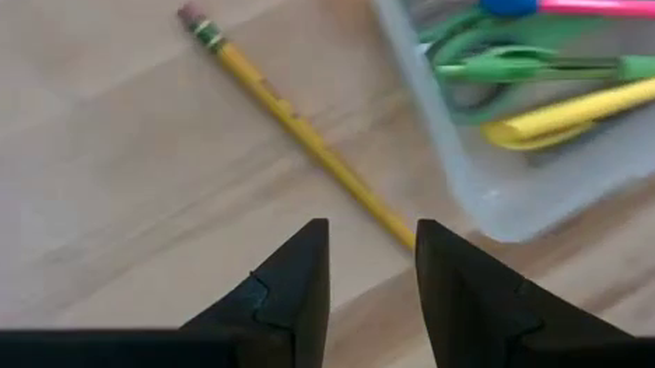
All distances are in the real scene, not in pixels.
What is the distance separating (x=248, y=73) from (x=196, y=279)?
3.64 inches

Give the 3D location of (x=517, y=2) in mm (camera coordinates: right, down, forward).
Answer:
(75, -72, 175)

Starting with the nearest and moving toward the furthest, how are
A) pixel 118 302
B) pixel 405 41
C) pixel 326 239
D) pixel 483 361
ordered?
pixel 483 361
pixel 326 239
pixel 405 41
pixel 118 302

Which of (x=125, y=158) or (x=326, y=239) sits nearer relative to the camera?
(x=326, y=239)

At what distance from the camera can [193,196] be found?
0.635 feet

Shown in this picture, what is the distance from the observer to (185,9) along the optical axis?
17.3 cm

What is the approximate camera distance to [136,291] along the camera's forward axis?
198mm

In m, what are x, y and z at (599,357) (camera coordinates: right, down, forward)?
(0.026, 0.017, 0.044)

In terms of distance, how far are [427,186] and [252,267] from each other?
0.089 meters

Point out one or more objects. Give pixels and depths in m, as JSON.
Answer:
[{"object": "green pen", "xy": [545, 67], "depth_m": 0.193}, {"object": "wooden pencil", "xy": [294, 126], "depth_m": 0.190}, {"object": "pink pen", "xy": [627, 6], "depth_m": 0.190}, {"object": "yellow pen", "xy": [622, 98], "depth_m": 0.203}]

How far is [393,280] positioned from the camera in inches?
8.75

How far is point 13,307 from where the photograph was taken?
0.190 metres

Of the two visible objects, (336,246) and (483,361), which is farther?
(336,246)

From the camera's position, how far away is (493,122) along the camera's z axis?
205 mm

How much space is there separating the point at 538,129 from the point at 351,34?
0.308 feet

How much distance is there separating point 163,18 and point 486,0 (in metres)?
0.127

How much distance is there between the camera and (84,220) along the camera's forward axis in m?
0.187

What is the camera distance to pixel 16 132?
174 mm
